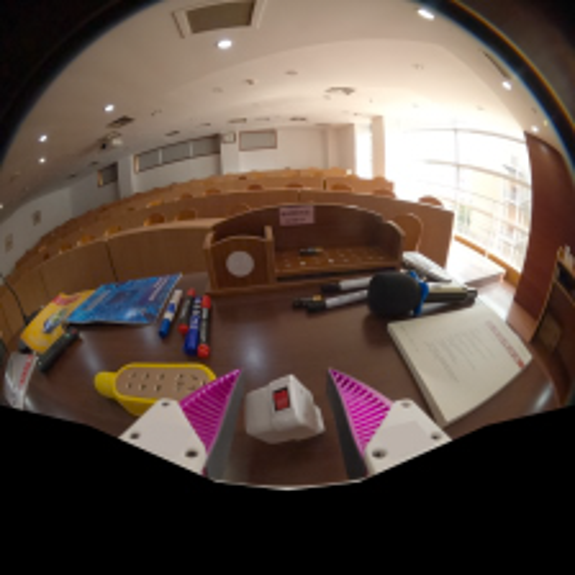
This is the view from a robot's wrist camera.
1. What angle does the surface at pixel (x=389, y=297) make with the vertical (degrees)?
Roughly 21 deg
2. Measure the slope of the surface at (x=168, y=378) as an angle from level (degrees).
Roughly 3 deg
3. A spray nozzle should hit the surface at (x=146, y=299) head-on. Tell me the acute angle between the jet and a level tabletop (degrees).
Roughly 88 deg
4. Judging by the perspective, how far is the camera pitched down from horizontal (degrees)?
Roughly 29 deg
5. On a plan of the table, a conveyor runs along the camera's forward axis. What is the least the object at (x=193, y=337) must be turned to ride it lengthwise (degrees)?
Roughly 13 deg
